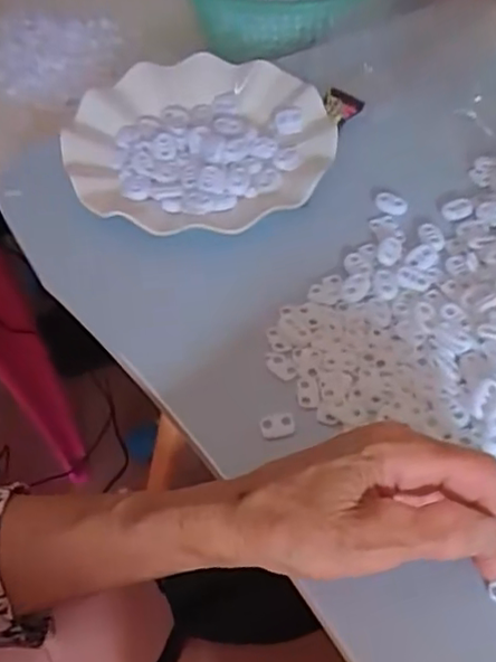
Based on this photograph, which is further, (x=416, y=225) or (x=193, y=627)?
(x=193, y=627)

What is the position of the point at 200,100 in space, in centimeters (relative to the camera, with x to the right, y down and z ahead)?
(-3.6, -17.5, 52.0)

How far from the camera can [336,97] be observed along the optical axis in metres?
0.505

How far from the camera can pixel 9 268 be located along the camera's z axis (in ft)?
3.159

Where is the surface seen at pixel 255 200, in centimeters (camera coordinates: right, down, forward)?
(0.5, -8.6, 44.9)

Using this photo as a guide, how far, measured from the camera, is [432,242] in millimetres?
428

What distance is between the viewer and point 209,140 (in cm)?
46.9

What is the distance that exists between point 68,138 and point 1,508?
0.277m

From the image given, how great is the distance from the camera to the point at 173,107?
0.519m

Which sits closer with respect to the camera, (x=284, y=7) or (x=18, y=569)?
(x=18, y=569)

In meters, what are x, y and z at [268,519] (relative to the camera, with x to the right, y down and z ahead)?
(0.008, 0.075, 0.266)

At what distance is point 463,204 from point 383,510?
10.34 inches

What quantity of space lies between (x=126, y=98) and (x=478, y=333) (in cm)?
31.5

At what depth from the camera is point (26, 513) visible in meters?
0.312

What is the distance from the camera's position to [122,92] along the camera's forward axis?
0.516 m

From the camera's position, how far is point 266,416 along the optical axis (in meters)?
0.356

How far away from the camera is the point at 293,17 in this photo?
0.614 m

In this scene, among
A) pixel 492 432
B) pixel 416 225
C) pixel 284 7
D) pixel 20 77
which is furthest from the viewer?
pixel 20 77

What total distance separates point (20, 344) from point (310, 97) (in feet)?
1.976

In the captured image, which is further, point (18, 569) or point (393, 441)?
point (18, 569)

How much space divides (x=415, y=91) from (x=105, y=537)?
38.9 cm

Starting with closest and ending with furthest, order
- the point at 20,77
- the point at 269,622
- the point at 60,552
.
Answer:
the point at 60,552, the point at 20,77, the point at 269,622

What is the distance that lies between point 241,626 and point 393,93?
2.535 ft
